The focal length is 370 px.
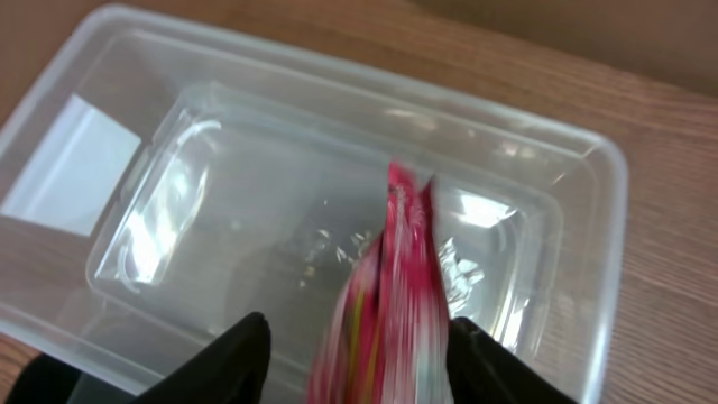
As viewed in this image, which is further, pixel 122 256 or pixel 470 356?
pixel 122 256

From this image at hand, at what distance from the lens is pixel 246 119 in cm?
31.4

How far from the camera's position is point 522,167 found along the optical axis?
0.23 m

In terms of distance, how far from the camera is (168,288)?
0.916 feet

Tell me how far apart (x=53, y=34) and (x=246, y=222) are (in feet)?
0.96

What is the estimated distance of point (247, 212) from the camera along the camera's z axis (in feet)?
0.96

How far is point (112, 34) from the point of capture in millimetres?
245

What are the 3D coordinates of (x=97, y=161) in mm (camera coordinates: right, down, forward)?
(-205, -33, 280)

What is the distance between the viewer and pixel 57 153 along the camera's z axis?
259mm

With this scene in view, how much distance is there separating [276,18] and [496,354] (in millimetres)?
359

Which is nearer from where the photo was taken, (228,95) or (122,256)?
(122,256)

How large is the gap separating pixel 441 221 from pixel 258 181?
0.15 meters

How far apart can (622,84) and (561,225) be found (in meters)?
0.14

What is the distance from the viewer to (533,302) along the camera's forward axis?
0.26 meters

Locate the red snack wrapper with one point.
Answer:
[393, 293]

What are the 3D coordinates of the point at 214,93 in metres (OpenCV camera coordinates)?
(-0.128, -0.096, 0.318)

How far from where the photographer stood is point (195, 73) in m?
0.29

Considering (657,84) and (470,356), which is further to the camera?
(657,84)
